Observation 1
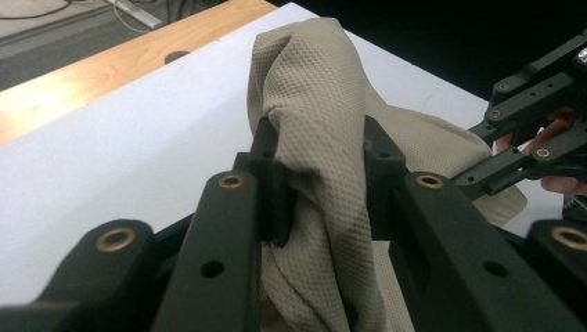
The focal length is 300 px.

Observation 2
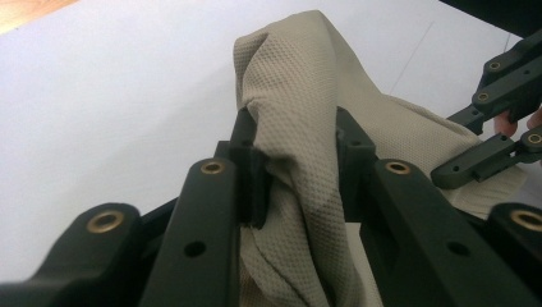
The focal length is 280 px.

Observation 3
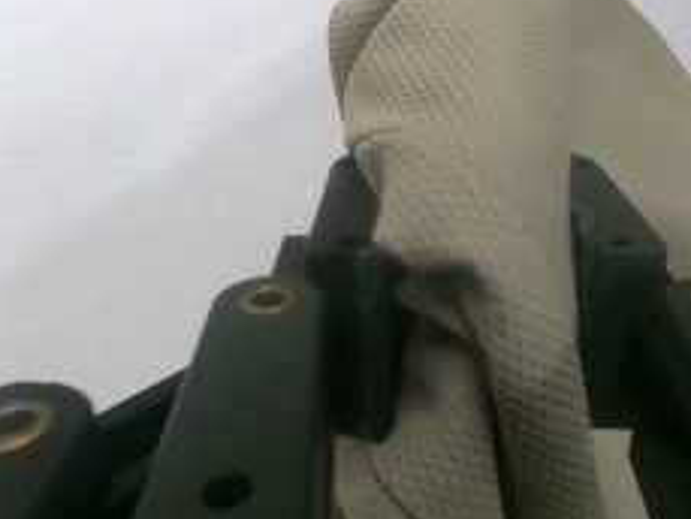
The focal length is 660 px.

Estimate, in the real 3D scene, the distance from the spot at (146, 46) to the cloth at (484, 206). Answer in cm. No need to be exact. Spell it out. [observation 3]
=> sixteen centimetres
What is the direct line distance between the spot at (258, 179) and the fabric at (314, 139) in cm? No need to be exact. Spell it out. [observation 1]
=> two centimetres
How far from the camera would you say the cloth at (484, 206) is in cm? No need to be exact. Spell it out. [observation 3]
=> eight centimetres
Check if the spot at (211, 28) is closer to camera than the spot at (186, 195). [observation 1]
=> no
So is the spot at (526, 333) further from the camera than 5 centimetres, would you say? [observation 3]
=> yes
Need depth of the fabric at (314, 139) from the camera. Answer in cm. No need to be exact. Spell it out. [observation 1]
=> eight centimetres
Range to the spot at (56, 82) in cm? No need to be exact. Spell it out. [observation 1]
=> thirty-seven centimetres
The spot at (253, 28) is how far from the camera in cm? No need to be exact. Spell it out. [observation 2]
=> twenty-nine centimetres
